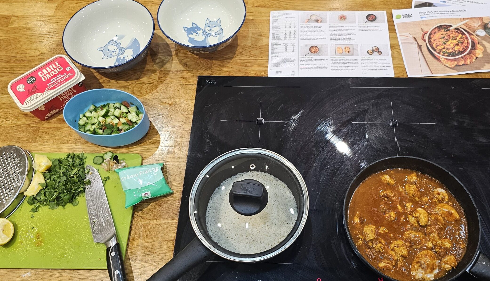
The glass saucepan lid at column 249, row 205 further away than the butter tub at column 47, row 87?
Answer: No.
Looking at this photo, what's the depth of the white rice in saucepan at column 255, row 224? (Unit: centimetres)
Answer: Around 62.5 cm.
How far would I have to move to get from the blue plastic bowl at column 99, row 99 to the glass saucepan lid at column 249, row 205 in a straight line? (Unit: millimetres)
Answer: Just about 463 mm.
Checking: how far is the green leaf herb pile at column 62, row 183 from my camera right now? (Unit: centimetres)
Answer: Roughly 76.8 cm from the viewpoint.
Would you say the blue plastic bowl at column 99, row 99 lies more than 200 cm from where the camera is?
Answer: No.
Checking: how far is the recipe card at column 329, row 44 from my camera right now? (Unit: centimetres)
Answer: 93.6 cm or so.
